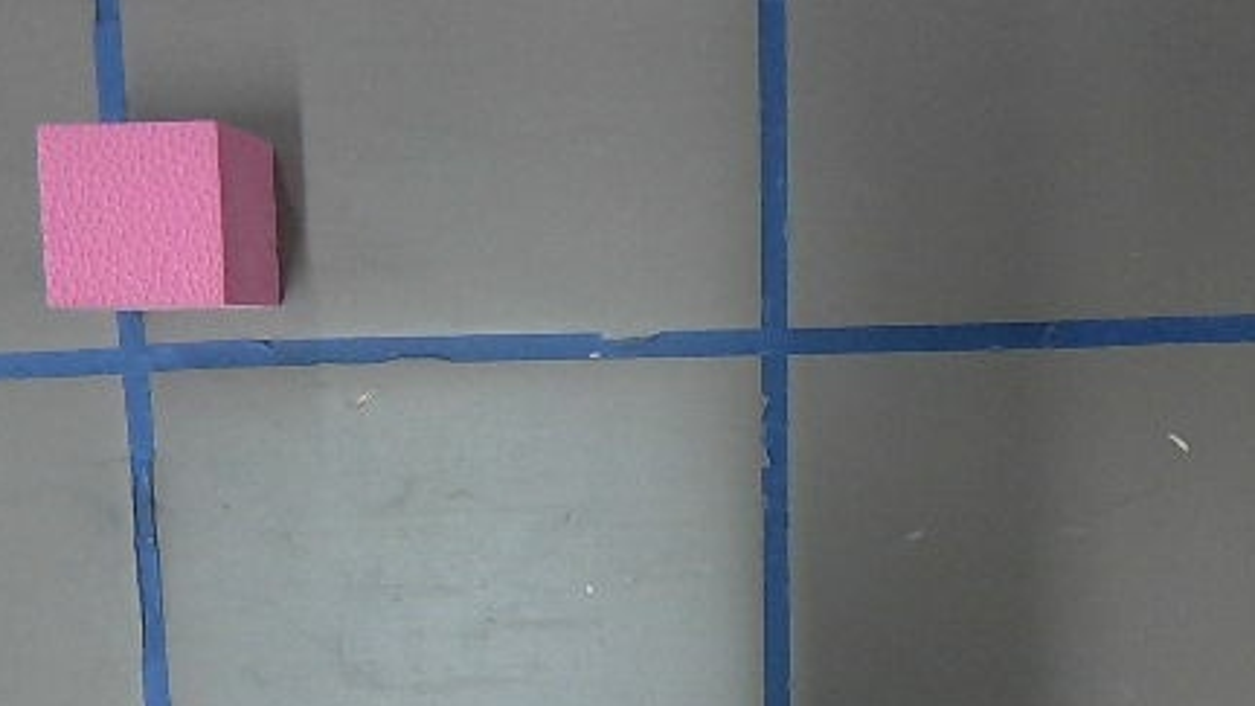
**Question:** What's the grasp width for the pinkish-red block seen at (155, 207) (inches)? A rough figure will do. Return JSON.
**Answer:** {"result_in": 3}

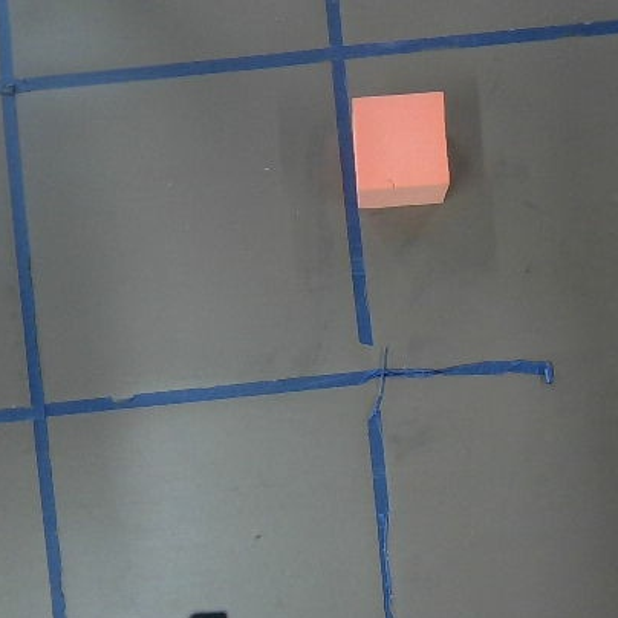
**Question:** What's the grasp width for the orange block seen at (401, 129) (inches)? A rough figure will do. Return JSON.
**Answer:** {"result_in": 2}

